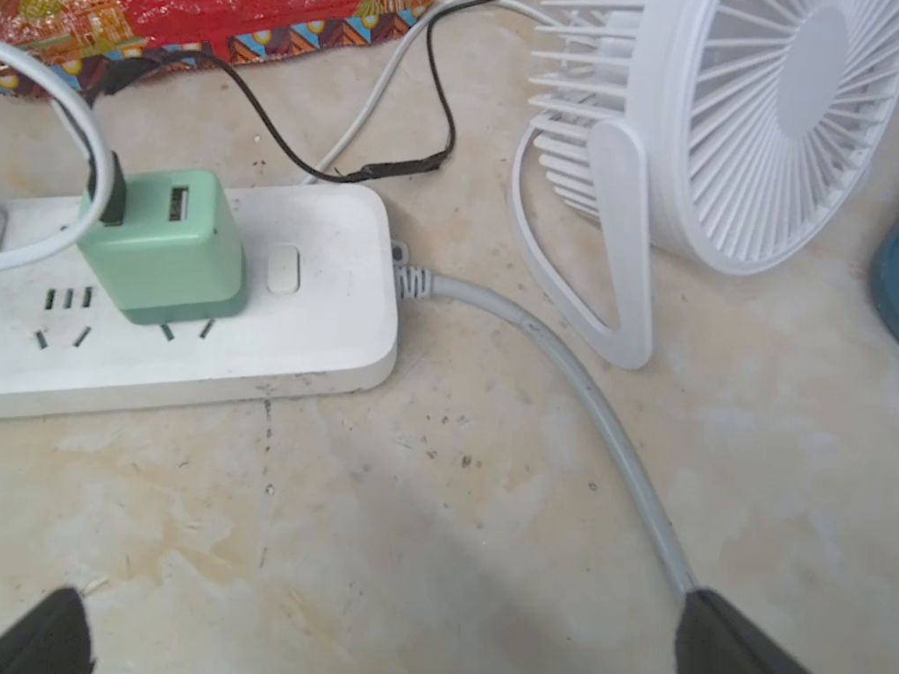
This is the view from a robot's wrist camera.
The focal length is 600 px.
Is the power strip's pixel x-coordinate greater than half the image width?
no

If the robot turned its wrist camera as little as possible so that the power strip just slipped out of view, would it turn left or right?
right

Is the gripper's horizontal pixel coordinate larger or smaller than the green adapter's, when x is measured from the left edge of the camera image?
larger

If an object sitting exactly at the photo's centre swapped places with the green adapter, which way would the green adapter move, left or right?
right

